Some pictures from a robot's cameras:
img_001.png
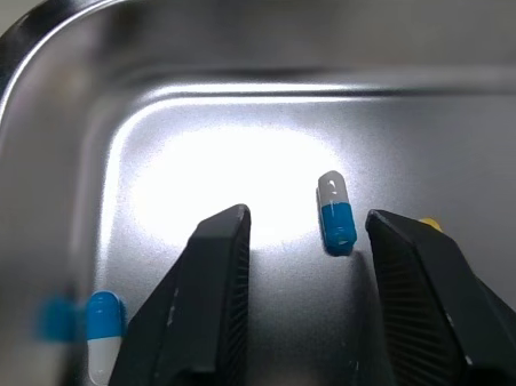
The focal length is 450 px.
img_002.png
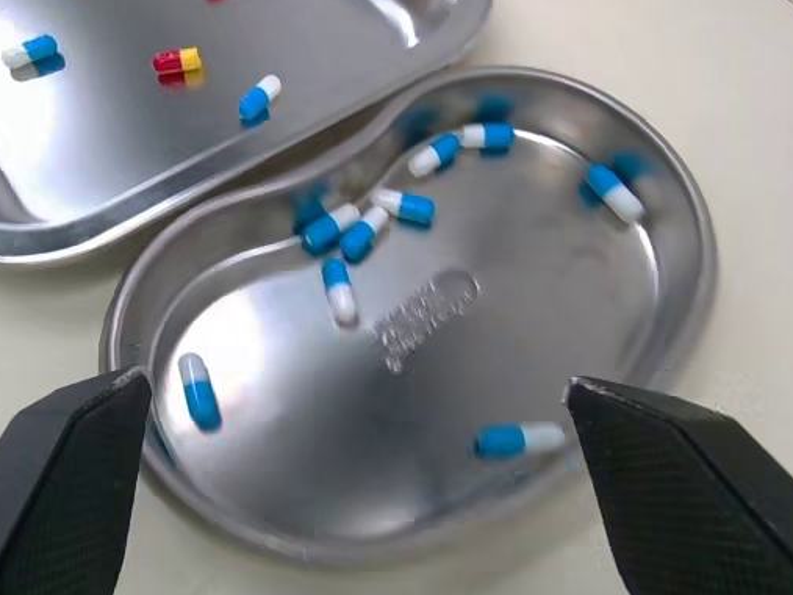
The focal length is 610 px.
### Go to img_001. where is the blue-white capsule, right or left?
right

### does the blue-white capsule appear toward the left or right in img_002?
left

